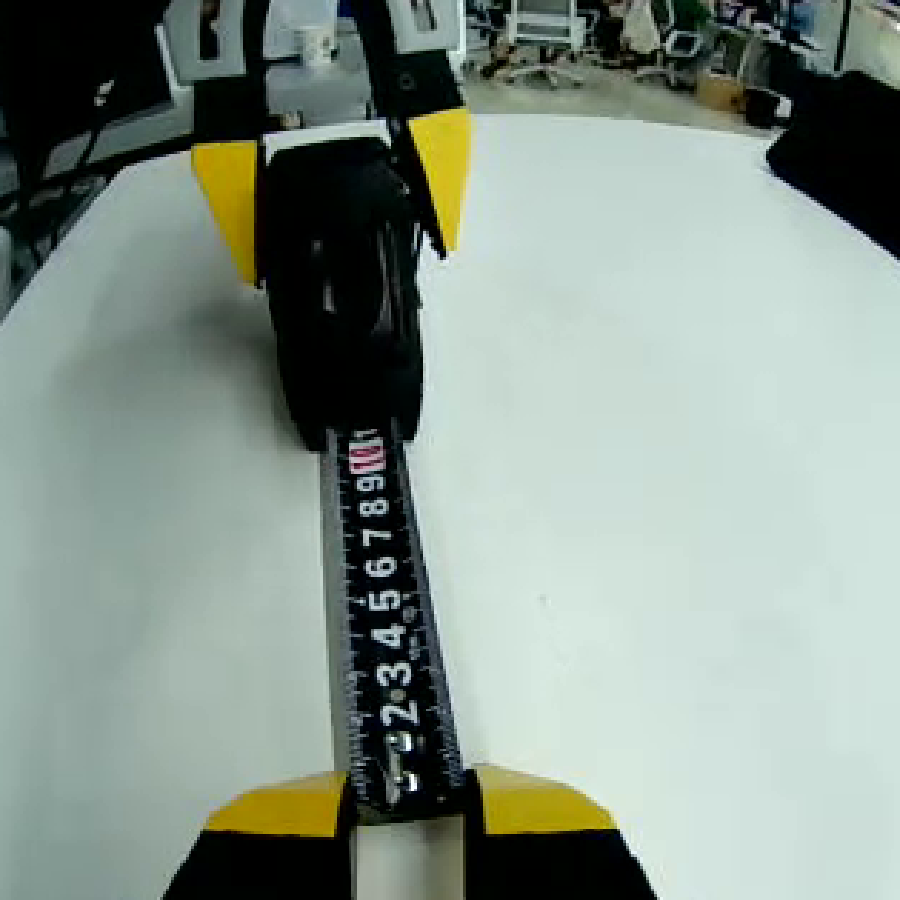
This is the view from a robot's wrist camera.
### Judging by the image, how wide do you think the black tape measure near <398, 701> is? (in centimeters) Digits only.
2.3

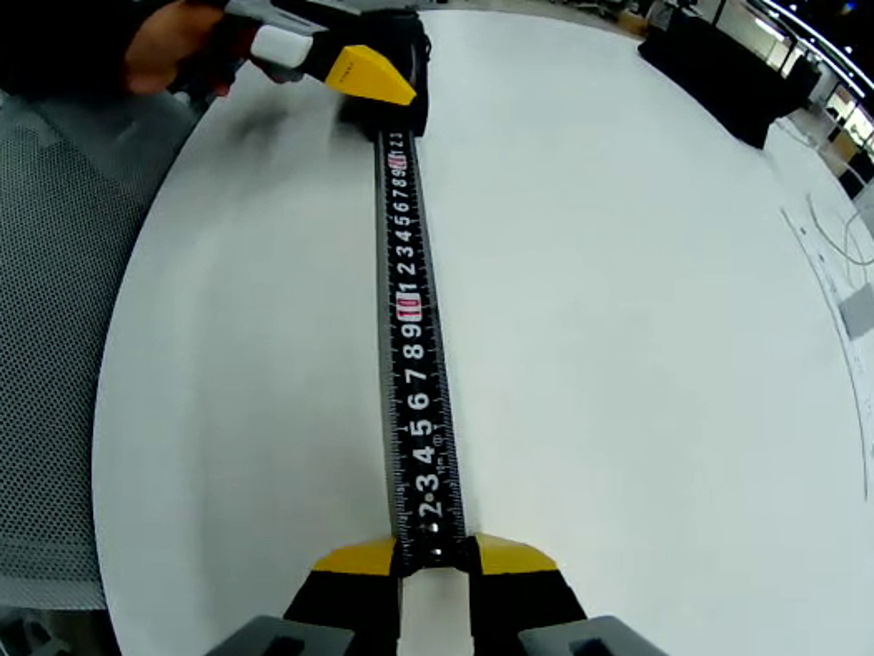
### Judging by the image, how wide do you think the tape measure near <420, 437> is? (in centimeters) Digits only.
2.3

